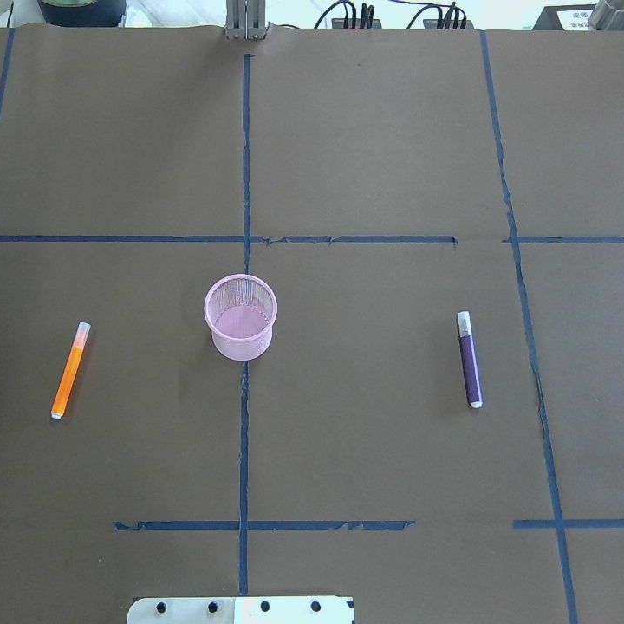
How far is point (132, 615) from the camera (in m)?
0.71
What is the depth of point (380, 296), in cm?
86.5
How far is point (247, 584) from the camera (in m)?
0.73
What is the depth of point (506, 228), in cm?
90.5
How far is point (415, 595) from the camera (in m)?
0.73
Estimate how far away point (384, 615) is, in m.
0.72
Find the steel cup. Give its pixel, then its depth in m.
(604, 16), 1.077 m
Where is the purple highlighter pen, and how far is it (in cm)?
(471, 368), 82.4 cm
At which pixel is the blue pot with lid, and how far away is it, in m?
(68, 13), 1.099 m
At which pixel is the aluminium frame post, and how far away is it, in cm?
(245, 19), 99.0 cm
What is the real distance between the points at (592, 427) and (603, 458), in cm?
4.0
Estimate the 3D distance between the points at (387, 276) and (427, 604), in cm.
43.2
